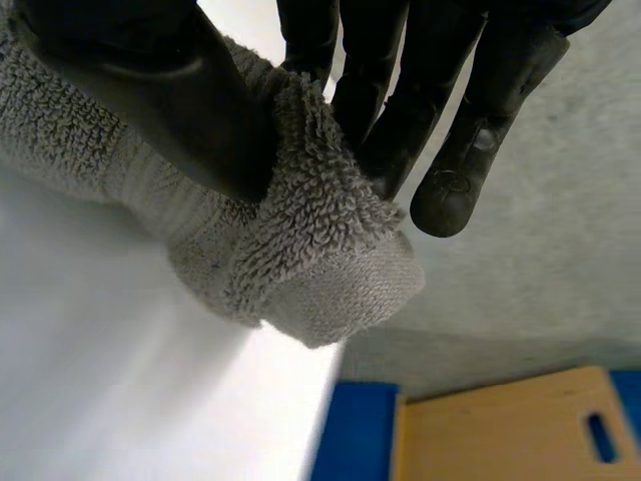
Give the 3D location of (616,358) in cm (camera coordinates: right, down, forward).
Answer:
(58.6, 23.7, 76.4)

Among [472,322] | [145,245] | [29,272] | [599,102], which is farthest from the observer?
[472,322]

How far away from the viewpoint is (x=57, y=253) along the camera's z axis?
18.6 centimetres

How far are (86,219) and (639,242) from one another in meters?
0.770

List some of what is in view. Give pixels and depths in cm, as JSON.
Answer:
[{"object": "blue panel", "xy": [361, 431], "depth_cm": 103.7}, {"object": "plywood box", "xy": [501, 426], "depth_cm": 90.3}]

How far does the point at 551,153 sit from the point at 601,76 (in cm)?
11.7

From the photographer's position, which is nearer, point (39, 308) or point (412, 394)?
point (39, 308)

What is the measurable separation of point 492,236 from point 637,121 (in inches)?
10.22

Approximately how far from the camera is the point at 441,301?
0.802 metres

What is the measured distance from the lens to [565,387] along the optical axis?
871mm

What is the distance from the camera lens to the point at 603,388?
831 mm

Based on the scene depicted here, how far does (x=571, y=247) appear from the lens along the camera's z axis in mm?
667

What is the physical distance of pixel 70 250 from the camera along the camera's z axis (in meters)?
0.191

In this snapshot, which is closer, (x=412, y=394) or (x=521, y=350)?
(x=521, y=350)

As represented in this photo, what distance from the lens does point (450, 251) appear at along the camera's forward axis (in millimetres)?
733

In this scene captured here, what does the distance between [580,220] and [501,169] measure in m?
0.157

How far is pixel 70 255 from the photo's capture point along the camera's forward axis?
0.627 ft

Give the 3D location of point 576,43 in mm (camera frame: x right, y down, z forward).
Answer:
(343, -256, 517)
